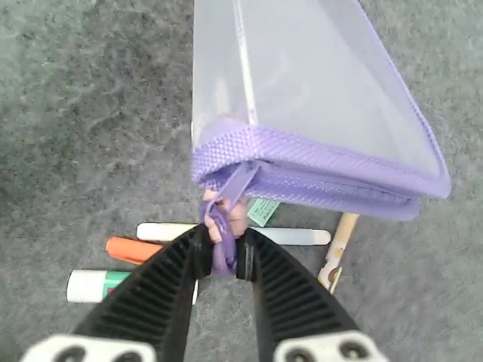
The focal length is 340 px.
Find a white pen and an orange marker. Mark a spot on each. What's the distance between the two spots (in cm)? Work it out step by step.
White pen: at (149, 231), depth ~ 23.4 cm
Orange marker: at (134, 252), depth ~ 22.9 cm
Gap in the image plane ~ 1.5 cm
Depth gap = 23.4 - 22.9 = 0.5 cm
Total distance = sqrt(gap in the image plane**2 + depth gap**2) = sqrt(1.5**2 + 0.5**2) = 1.6 cm
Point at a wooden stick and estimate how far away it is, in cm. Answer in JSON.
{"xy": [329, 274], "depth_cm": 26.6}
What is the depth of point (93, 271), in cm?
22.5
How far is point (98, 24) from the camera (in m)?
0.233
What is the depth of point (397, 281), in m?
0.286
